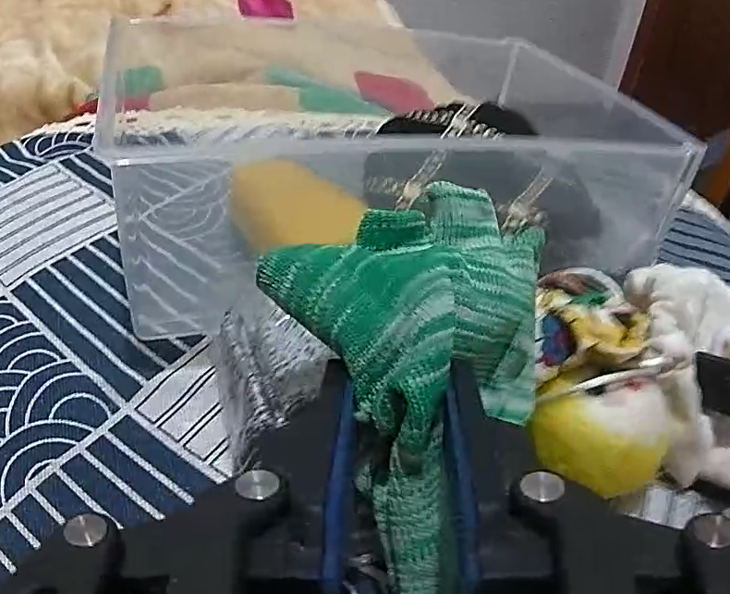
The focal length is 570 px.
Determine the distance from the spot at pixel [657, 148] to the spot at pixel [203, 338]. (Unit: mm) No need to be exact. Answer: 200 mm
Quick one: depth of the spot at pixel [324, 428], in mm? No need to be exact. Answer: 97 mm
How far does the camera sit from the spot at pixel [587, 513], in mm? No need to be exact. Answer: 72 mm
